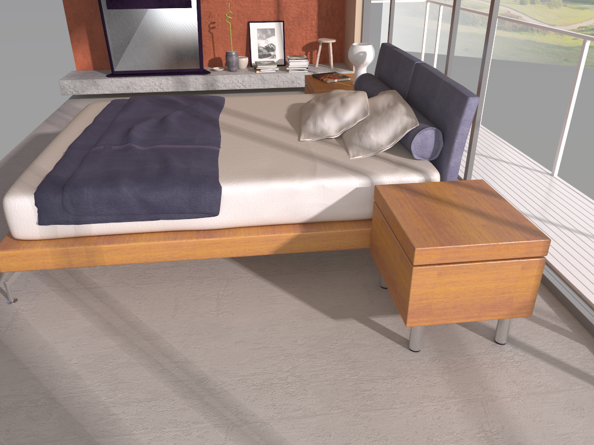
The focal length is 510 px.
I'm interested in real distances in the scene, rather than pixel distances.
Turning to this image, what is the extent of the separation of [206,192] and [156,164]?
376mm

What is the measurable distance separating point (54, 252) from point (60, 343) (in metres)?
0.46

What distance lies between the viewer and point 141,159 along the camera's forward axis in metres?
2.79

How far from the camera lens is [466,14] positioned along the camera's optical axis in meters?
21.2

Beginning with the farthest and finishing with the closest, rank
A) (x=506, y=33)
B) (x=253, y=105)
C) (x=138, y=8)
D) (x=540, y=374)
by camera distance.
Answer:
1. (x=506, y=33)
2. (x=138, y=8)
3. (x=253, y=105)
4. (x=540, y=374)

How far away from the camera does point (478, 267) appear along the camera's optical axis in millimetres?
2072

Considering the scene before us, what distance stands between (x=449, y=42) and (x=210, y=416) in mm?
3080

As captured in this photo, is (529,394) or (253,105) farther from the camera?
(253,105)

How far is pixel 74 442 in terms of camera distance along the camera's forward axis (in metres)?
1.88

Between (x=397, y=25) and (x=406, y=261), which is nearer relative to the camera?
(x=406, y=261)

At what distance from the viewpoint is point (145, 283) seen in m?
2.79

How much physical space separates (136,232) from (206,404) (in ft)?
3.31

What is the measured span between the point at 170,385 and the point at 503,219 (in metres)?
1.57

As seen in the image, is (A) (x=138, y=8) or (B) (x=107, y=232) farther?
(A) (x=138, y=8)

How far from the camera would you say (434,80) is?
3003mm

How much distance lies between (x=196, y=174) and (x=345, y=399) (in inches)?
51.8

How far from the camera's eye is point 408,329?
96.0 inches

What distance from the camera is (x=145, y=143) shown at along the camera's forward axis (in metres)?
3.01

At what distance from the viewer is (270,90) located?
6.74 metres

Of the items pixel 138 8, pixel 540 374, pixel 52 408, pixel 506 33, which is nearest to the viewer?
pixel 52 408

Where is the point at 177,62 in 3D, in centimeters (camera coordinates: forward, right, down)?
(624, -145, -195)

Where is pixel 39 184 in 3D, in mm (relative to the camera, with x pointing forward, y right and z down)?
(2579, -1293, -190)

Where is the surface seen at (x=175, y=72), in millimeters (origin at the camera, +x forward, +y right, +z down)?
(6296, -1487, -1842)
